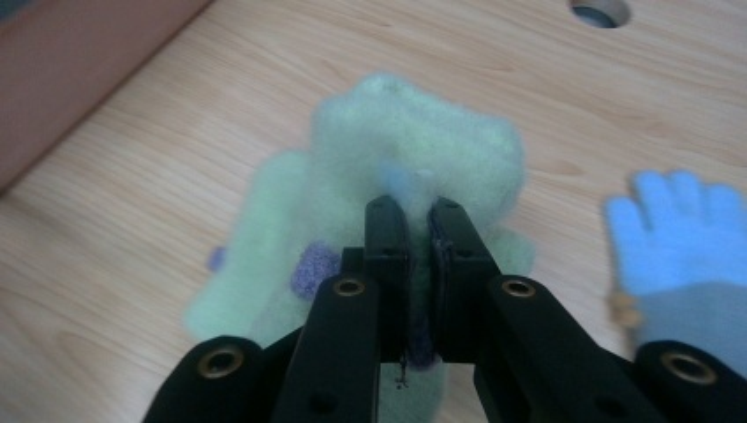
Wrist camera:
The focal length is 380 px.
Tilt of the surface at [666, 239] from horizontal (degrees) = 7
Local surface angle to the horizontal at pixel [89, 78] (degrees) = 86
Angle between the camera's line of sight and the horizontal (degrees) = 64
